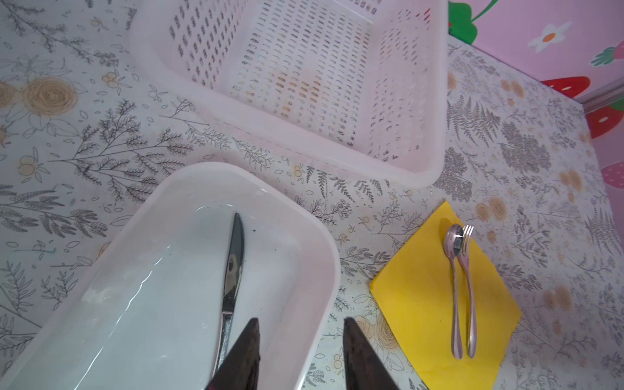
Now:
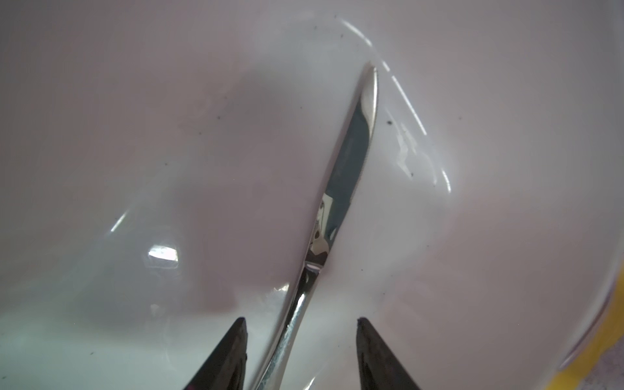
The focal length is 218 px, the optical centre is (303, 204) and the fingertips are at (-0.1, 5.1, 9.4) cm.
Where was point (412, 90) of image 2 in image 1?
[260, 217]
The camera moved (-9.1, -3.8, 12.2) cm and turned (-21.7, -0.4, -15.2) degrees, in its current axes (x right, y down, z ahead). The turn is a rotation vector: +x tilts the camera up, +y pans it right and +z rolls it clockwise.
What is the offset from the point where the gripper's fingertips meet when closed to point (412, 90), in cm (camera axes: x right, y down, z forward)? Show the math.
In image 1: (260, 217)
Lens distortion: small
Without the rotation = (260, 217) rotated by (21.7, 0.4, 15.2) degrees = (268, 120)
Disparity in x = 268 - 412 = -144 px
Pixels from centre = 268 - 303 = -35 px
Depth = (focal length · move right - pixels from centre · move ahead) / disparity = (218 · (-9.1) - (-35) · 12.2) / (-144) = (-1983.8 - (-427)) / (-144) = -1556.8 / (-144) = 10.8 cm
Right of the camera ≈ 5.5 cm
Down from the camera ≈ -5.3 cm
Offset = (right, down, depth) - fingertips = (5.5, -5.3, 10.8) - (-0.1, 5.1, 9.4) = (5.6, -10.4, 1.4) cm
Between the fingers? no
